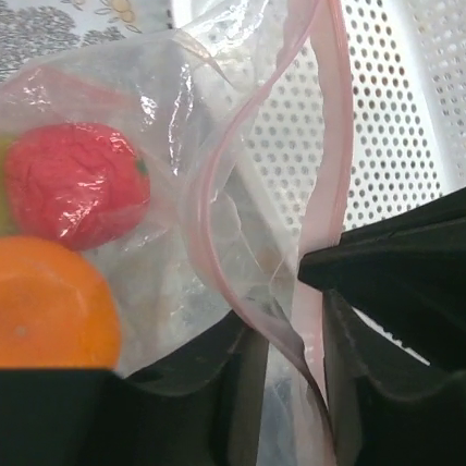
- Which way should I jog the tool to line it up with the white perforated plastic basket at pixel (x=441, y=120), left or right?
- right
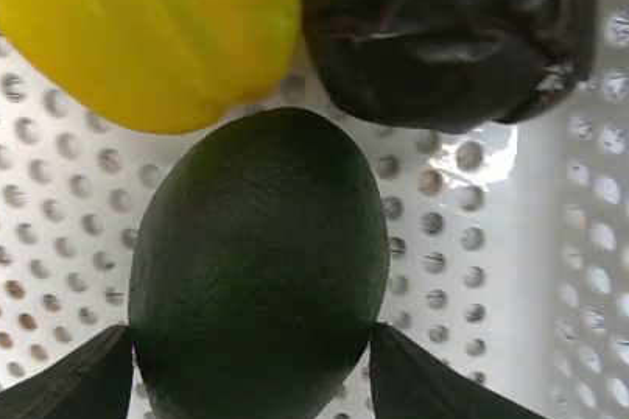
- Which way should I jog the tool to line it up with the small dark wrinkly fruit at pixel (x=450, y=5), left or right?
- right
